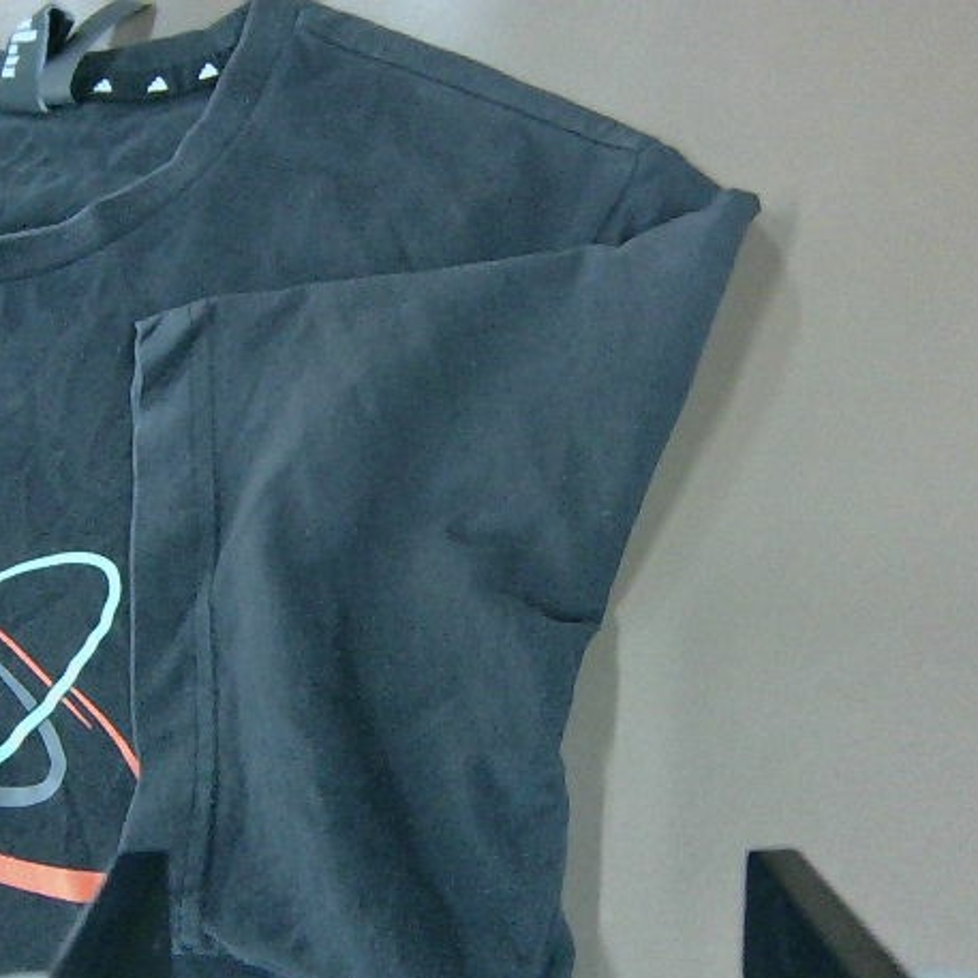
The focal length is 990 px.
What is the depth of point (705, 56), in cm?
27.7
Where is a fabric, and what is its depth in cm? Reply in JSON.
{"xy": [172, 469], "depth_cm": 27.4}
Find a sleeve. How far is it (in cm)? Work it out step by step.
Pixel: (409, 482)
Endpoints: (137, 486), (605, 602)
Size in the image = sqrt((605 - 137)^2 + (602 - 486)^2) = 482 px
Actual size: about 13.0 cm
Depth = focal length * actual size / size in the image = 990 * 13.0 / 482 = 26.7 cm
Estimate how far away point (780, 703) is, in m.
0.230
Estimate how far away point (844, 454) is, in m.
0.241
